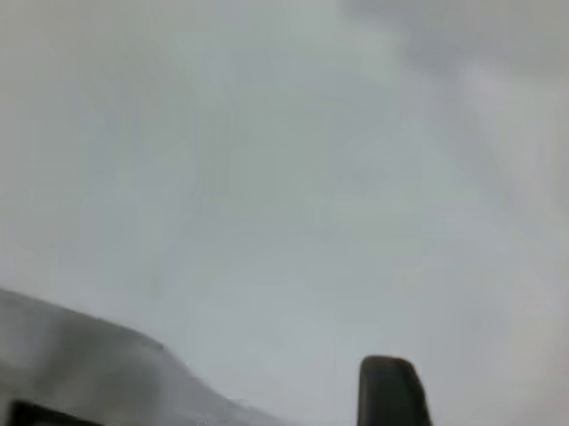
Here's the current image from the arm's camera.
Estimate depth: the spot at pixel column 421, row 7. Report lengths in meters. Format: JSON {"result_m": 0.346}
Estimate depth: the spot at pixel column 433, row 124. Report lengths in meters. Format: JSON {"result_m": 0.366}
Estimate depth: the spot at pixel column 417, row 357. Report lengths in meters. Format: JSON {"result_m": 0.417}
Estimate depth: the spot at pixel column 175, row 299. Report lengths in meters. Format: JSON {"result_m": 0.422}
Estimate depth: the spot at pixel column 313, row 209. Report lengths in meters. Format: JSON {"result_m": 0.391}
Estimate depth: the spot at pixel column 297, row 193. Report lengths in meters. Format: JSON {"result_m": 0.389}
